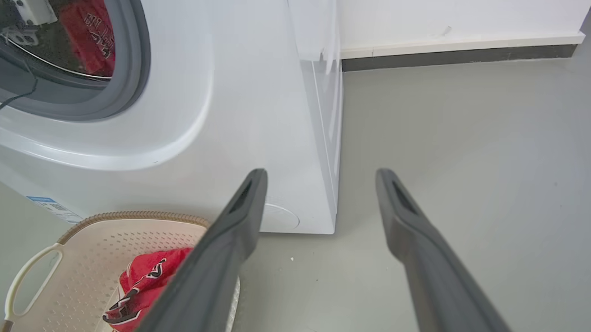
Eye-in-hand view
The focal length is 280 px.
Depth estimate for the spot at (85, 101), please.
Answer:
about 14.1 inches
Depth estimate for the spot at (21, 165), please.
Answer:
about 18.5 inches
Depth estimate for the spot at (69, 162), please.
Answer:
about 17.4 inches
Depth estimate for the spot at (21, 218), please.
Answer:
about 30.4 inches
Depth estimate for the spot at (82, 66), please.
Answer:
about 17.8 inches
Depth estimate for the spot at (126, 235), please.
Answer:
about 20.6 inches
